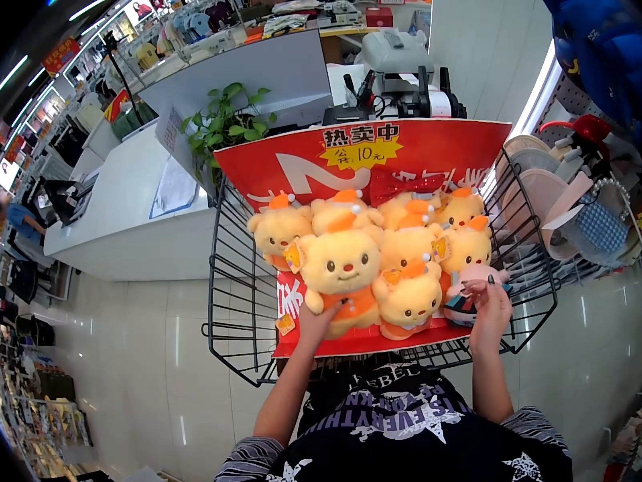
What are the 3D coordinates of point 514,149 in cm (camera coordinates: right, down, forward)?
(42.2, -21.2, 39.5)

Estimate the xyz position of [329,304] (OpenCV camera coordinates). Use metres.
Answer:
(0.015, 0.113, 0.430)

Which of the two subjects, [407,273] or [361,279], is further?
[407,273]

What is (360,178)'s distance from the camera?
0.572m

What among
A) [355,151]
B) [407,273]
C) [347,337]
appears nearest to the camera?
[355,151]

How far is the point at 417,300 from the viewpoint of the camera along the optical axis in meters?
0.451

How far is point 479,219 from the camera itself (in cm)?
49.2

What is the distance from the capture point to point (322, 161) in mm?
449

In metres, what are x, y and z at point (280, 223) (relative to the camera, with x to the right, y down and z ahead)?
(-0.090, -0.039, 0.546)

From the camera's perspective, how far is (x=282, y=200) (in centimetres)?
54.3

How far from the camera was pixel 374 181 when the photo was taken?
0.499m

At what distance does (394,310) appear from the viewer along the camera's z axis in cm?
46.1

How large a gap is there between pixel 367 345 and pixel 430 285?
8.97 inches

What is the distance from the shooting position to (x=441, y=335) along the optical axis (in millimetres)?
556

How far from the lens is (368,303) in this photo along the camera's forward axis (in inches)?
18.70

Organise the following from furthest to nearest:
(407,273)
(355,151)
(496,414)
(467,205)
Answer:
(467,205)
(407,273)
(355,151)
(496,414)

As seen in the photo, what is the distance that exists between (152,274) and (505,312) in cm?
129.2

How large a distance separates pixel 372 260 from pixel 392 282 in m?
0.086

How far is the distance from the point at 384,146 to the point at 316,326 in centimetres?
34.4

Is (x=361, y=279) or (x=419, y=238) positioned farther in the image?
(x=419, y=238)

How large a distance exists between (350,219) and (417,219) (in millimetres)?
180

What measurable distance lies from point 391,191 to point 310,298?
0.914 feet

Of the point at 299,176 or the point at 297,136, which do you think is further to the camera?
the point at 299,176
